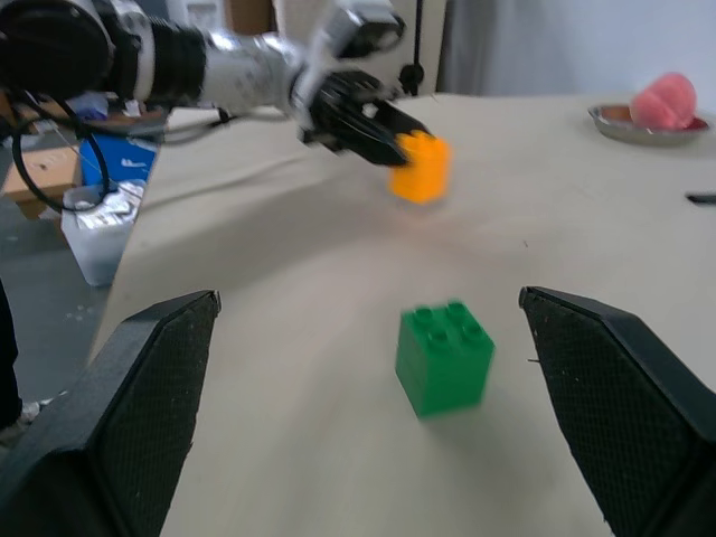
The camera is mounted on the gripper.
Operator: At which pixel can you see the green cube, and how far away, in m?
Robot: column 444, row 357, 0.18 m
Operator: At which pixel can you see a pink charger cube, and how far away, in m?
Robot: Pink charger cube not found
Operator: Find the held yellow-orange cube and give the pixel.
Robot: column 421, row 167
